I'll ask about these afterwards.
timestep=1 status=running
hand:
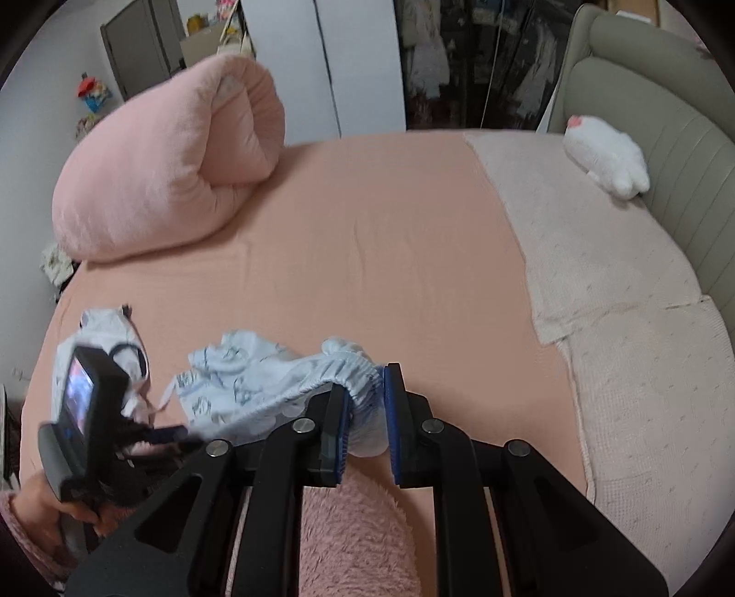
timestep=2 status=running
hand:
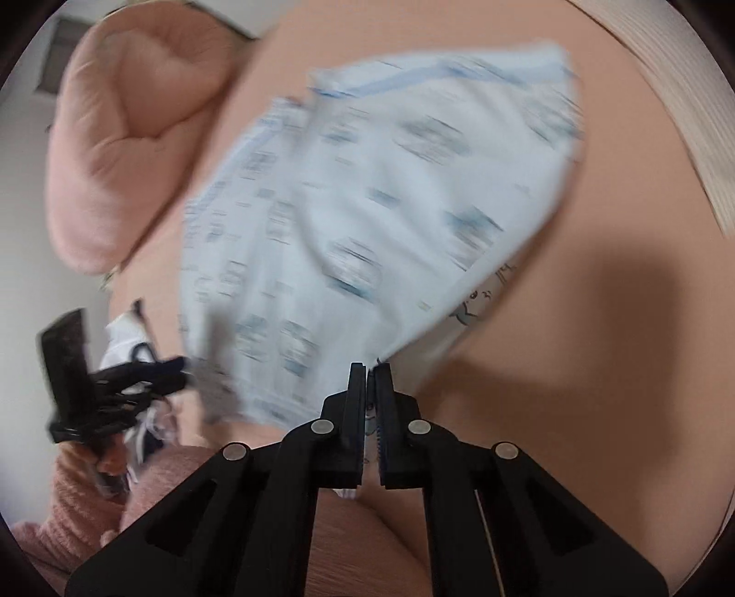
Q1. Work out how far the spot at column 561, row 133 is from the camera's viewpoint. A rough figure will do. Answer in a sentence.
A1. The estimated depth of the spot at column 561, row 133 from the camera is 12 cm.

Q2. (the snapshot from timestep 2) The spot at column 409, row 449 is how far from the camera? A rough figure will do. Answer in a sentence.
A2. Relative to the camera, the spot at column 409, row 449 sits at a depth of 7 cm.

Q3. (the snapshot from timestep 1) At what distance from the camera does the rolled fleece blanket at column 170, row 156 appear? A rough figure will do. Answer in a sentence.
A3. The rolled fleece blanket at column 170, row 156 is at a depth of 41 cm.

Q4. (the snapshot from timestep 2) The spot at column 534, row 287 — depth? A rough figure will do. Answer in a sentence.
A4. Seen from the camera, the spot at column 534, row 287 lies at a depth of 14 cm.

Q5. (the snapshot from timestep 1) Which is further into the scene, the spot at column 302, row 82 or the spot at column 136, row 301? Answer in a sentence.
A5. Between the spot at column 136, row 301 and the spot at column 302, row 82, the one that lies farther from the camera is the spot at column 302, row 82.

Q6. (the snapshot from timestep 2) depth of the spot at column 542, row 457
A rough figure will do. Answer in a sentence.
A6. The distance between the camera and the spot at column 542, row 457 comes out to 12 cm.

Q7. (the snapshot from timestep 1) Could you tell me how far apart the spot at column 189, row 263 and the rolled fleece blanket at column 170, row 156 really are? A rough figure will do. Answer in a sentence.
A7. The estimated distance from the rolled fleece blanket at column 170, row 156 to the spot at column 189, row 263 is 27 cm.

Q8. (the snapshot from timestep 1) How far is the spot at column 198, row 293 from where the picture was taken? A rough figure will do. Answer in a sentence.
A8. The camera sees the spot at column 198, row 293 at a depth of 53 cm.

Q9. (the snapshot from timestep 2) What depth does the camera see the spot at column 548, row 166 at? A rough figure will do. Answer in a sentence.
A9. The distance from the camera to the spot at column 548, row 166 is 13 cm.

